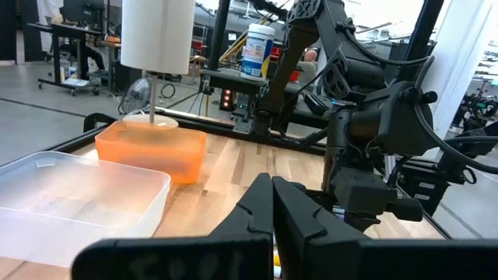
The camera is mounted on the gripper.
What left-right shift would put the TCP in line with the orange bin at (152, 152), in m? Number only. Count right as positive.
-0.175

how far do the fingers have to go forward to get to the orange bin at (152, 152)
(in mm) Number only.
287

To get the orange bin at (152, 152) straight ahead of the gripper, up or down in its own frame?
down

